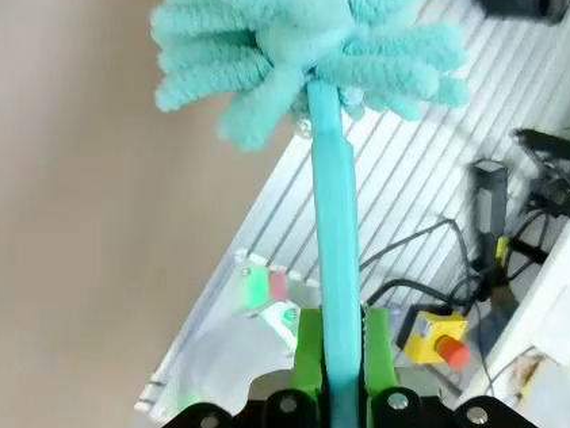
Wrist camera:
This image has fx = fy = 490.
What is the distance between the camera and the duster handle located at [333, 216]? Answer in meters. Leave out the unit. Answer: 0.112
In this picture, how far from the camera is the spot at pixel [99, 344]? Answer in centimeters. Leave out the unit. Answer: 35.8
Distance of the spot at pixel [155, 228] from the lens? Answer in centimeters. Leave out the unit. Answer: 34.5
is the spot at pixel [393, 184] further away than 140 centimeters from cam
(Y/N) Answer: N
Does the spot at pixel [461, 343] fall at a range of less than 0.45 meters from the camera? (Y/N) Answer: N
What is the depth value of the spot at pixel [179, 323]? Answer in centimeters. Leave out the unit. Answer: 38.1
